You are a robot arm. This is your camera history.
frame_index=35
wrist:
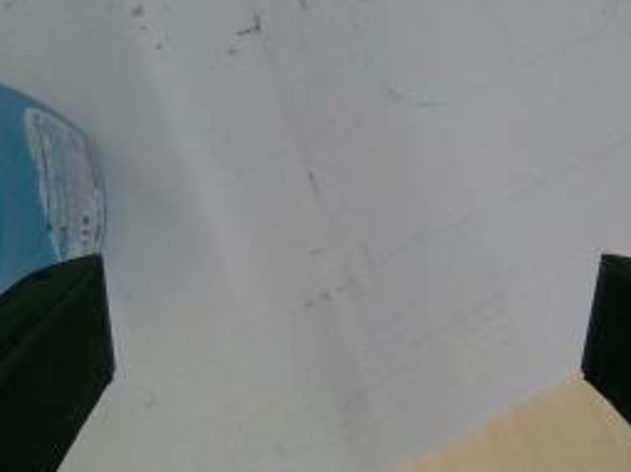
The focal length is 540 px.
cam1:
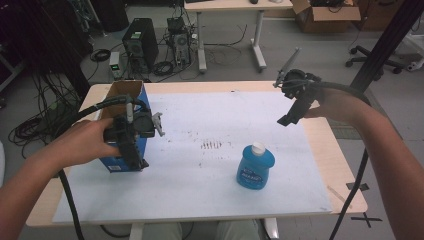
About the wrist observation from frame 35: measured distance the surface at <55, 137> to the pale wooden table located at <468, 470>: 31 cm
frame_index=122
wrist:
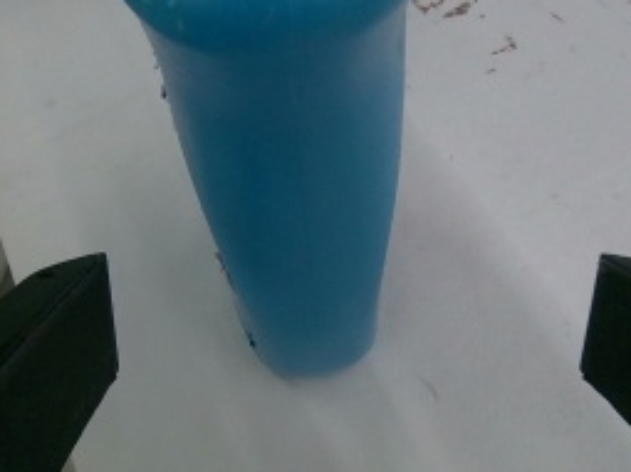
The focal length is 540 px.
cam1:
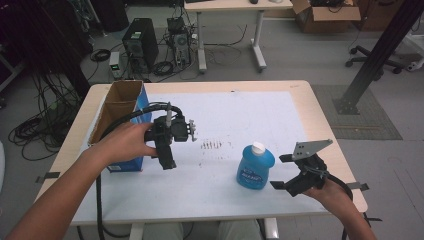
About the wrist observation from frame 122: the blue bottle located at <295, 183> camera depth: 9 cm
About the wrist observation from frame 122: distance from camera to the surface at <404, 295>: 20 cm
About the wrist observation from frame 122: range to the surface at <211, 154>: 9 cm
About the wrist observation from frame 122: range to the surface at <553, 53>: 26 cm
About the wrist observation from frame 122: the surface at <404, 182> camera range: 22 cm
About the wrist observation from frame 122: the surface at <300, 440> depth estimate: 17 cm
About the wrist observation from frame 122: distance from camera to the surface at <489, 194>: 22 cm
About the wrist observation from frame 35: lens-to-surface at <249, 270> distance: 31 cm
